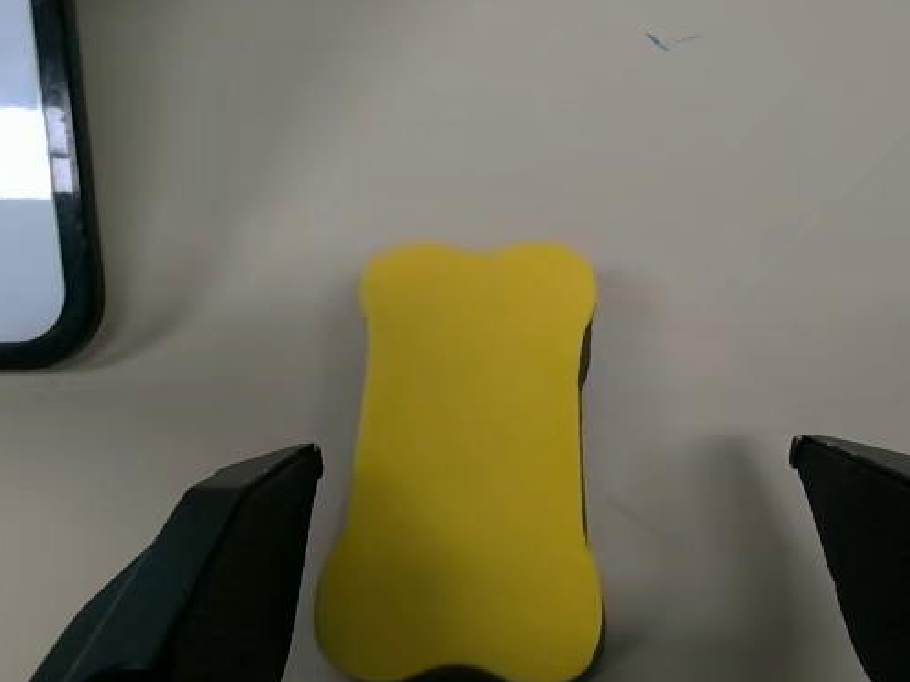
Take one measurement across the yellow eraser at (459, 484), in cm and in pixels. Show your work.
True span: about 6.1 cm
Edges: (459, 248), (459, 671)
Apparent span = 671 - 248 = 423 px
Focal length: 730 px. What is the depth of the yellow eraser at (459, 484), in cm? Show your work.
Depth = focal length * true span / apparent span = 730 * 6.1 / 423 = 10.5 cm
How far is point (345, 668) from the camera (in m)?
0.089
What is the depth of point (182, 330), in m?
0.121
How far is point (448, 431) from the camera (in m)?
0.101
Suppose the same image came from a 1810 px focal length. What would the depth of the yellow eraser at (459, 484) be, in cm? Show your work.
Depth = focal length * true span / apparent span = 1810 * 6.1 / 423 = 26.1 cm
